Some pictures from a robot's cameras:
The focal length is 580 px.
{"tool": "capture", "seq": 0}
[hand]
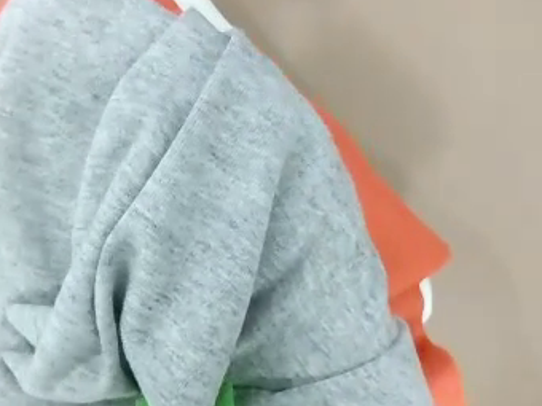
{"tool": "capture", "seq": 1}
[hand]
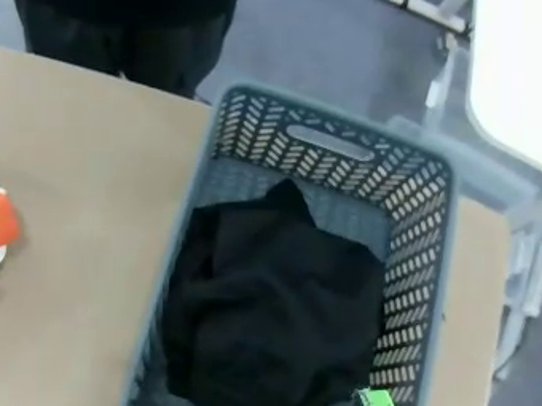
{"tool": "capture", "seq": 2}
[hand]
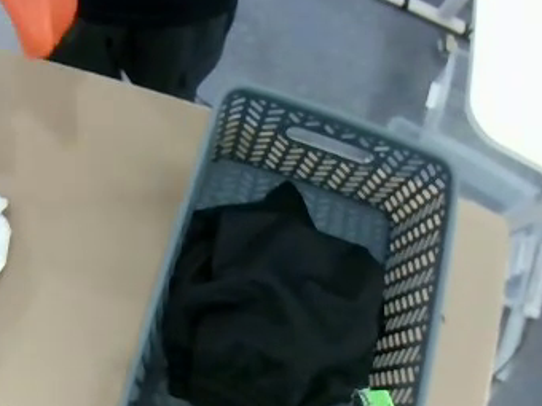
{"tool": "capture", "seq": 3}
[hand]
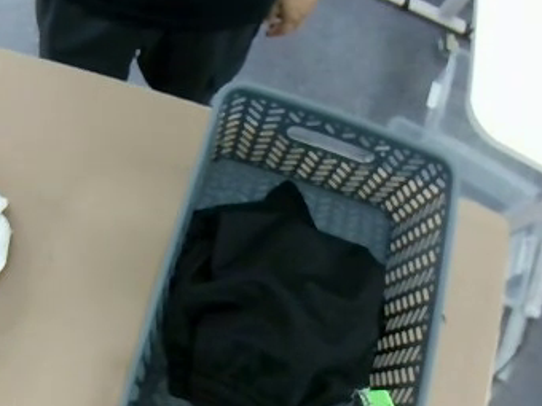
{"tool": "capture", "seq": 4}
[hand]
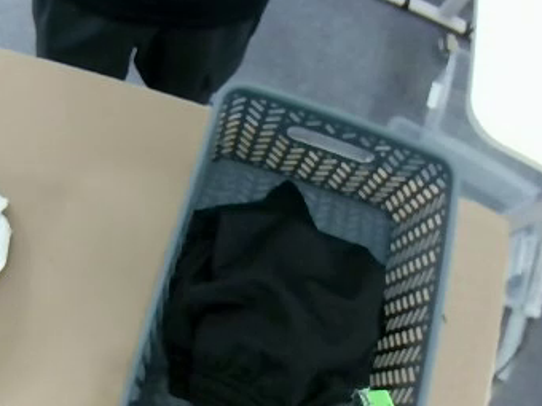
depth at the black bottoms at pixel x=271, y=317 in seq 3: 15.8 in
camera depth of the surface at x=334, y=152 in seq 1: 21.1 in
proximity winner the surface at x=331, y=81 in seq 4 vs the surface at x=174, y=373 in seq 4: The surface at x=174, y=373 in seq 4
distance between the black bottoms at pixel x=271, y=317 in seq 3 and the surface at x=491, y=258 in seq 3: 13.2 in
